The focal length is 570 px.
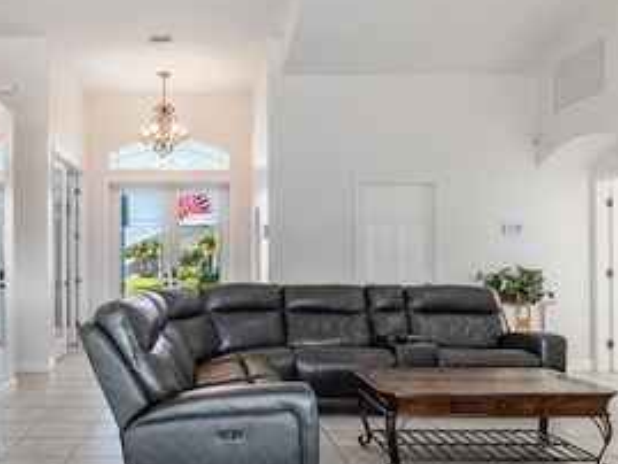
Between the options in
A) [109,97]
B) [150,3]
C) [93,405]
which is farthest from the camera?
[109,97]

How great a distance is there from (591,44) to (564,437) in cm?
375

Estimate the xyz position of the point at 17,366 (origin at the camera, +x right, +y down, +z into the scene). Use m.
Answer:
(-3.23, 1.48, 5.74)

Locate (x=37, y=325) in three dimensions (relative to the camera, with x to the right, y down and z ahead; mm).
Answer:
(-2995, 1021, 5774)

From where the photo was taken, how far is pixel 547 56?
22.2ft

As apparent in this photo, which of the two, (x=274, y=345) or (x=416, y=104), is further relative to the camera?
(x=416, y=104)

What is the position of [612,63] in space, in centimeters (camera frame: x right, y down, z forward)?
(259, -150, 591)

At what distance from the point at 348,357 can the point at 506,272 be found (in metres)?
2.67

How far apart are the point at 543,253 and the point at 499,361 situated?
2.37 meters

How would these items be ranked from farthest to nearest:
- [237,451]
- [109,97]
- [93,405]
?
[109,97] > [93,405] > [237,451]

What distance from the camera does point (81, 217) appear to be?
25.9 ft

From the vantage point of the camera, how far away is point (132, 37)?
6.16 meters

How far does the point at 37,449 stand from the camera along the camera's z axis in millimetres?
3337

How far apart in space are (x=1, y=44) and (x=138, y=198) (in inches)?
127

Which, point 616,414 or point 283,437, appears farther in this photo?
point 616,414

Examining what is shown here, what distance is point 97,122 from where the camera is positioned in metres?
8.30

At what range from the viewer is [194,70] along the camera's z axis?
294 inches

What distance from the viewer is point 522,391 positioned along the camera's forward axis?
3.39 m

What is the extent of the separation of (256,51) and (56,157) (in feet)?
8.83

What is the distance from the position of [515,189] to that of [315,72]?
255 cm

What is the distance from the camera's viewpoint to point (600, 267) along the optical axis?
6.91m

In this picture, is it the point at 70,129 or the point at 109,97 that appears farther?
the point at 109,97

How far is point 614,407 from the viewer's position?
527cm
